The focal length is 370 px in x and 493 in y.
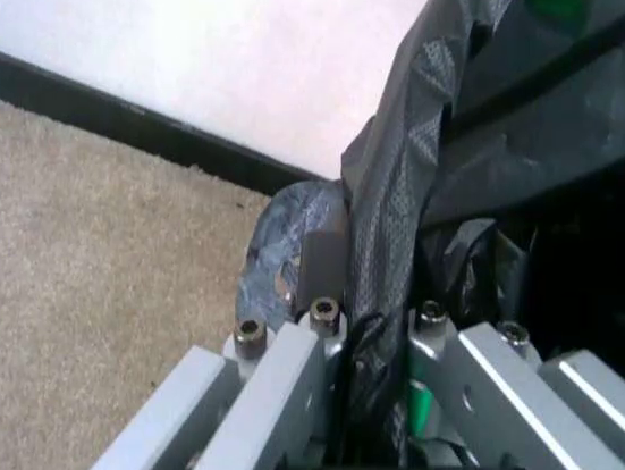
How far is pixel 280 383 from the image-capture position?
7.5 cm

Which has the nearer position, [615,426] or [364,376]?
[615,426]

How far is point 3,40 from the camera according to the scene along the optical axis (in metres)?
0.466

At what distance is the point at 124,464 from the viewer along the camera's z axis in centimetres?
6.2

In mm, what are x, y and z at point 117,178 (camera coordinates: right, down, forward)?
(-255, -55, 487)

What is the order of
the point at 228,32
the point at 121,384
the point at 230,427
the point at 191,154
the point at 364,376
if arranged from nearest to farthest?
the point at 230,427
the point at 364,376
the point at 121,384
the point at 228,32
the point at 191,154

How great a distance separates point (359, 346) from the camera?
0.096 m

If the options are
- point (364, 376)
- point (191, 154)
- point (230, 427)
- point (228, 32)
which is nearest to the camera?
point (230, 427)

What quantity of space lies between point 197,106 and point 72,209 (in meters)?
0.176

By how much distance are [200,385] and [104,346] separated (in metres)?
0.357

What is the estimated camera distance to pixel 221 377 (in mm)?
80

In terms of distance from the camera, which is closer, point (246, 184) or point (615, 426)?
point (615, 426)

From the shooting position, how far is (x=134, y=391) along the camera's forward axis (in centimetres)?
36.0

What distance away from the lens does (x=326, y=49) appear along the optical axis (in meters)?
0.426

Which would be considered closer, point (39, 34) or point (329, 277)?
point (329, 277)

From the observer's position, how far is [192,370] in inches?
3.08

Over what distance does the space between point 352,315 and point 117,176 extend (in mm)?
478

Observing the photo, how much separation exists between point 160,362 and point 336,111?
0.296 m

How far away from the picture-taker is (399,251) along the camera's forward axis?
98 mm

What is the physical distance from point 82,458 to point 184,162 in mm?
300

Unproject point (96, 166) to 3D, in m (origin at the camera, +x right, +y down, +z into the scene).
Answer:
(-0.283, -0.068, 0.488)

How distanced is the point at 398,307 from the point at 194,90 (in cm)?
44.4

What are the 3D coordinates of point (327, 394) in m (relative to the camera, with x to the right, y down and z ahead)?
(0.004, 0.030, 0.093)
